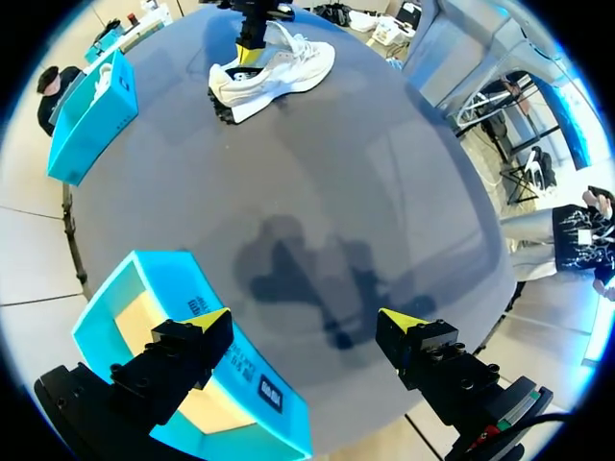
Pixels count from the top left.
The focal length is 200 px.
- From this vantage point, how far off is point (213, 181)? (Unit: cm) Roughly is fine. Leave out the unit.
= 32
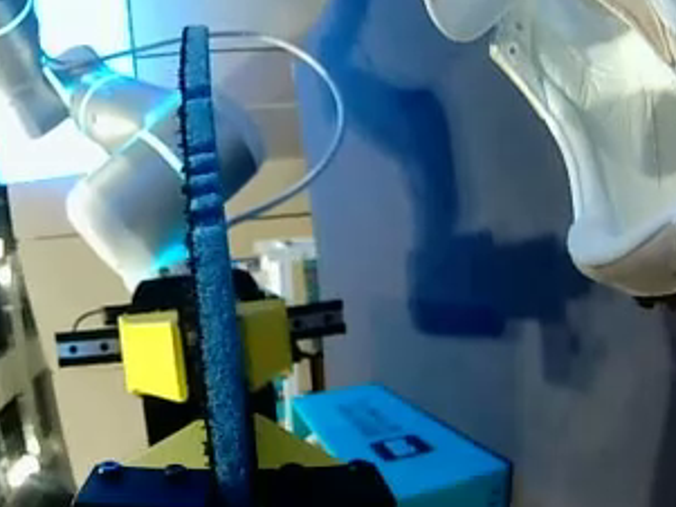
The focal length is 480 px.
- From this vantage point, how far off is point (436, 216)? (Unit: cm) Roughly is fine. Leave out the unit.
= 52
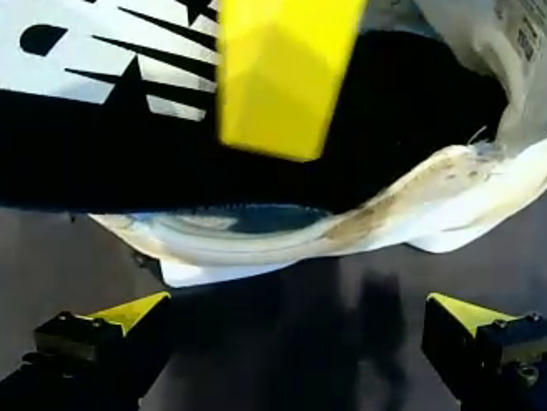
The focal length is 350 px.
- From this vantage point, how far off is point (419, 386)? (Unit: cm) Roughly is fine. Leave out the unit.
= 18
